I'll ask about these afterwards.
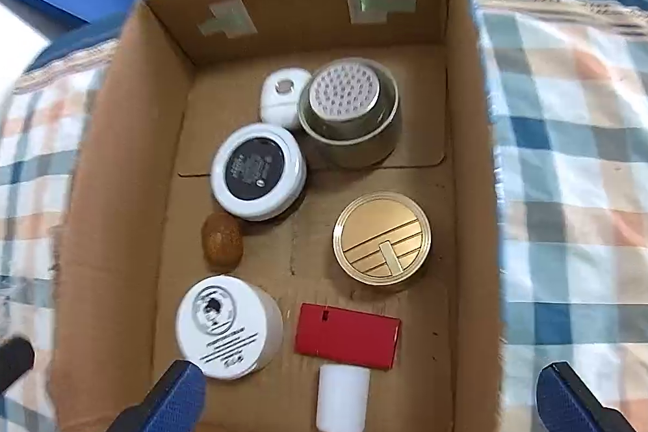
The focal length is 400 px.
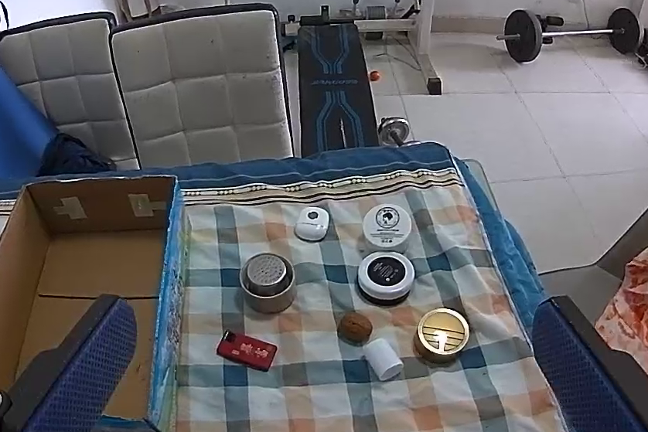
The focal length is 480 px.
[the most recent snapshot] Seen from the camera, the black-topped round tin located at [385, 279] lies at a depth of 0.599 m.
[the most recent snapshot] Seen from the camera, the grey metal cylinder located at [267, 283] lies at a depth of 0.567 m.
